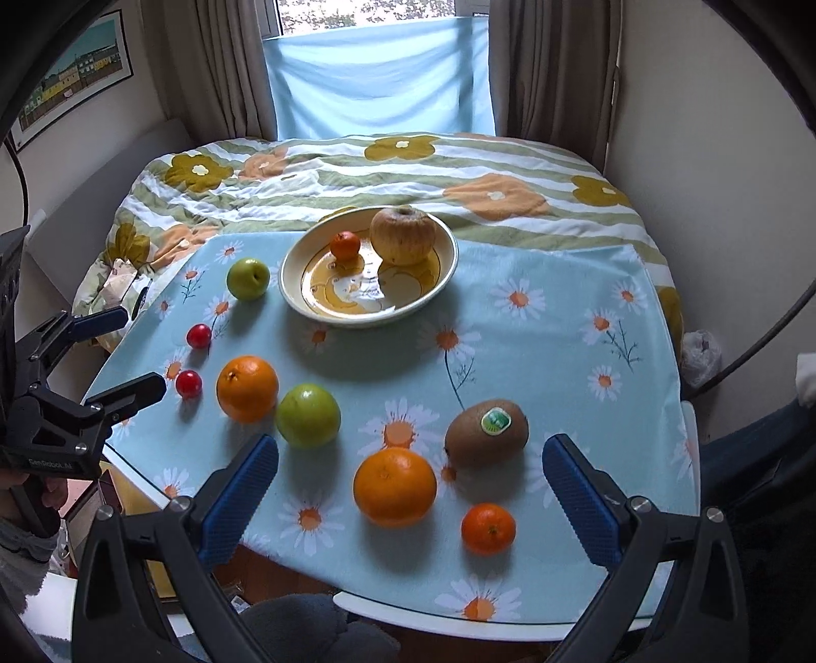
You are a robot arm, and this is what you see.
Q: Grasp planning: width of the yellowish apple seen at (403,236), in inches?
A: 2.8 in
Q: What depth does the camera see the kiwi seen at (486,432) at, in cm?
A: 21.1 cm
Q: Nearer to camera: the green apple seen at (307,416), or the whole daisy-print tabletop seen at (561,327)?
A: the green apple
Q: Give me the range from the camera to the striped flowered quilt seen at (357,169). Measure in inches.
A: 36.2 in
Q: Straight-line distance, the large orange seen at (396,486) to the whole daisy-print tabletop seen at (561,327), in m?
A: 0.232 m
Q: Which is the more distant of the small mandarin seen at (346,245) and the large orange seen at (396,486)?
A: the small mandarin
